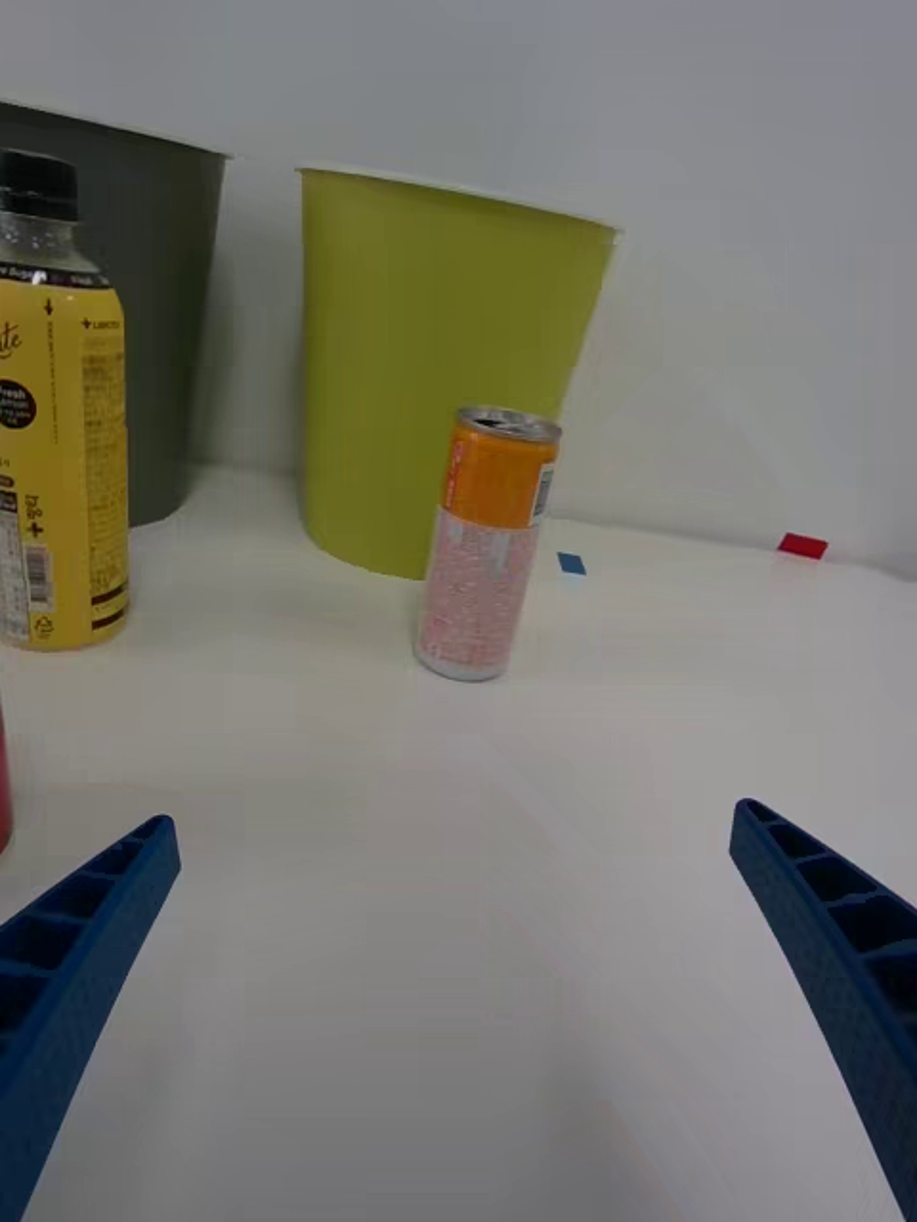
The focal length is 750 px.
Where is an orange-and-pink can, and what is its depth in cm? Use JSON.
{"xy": [490, 545], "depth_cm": 35.9}
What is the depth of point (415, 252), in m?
0.396
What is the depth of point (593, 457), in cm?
64.7
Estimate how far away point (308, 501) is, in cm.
52.5
